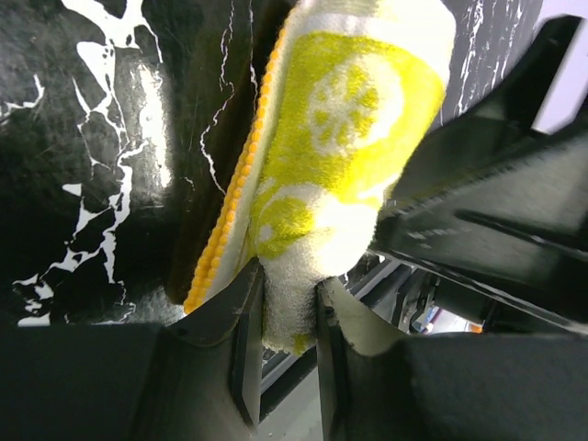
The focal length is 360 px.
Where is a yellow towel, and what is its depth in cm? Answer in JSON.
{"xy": [356, 78], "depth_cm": 11.1}
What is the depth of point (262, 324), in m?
0.106
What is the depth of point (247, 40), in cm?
12.3
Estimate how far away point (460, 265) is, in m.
0.130
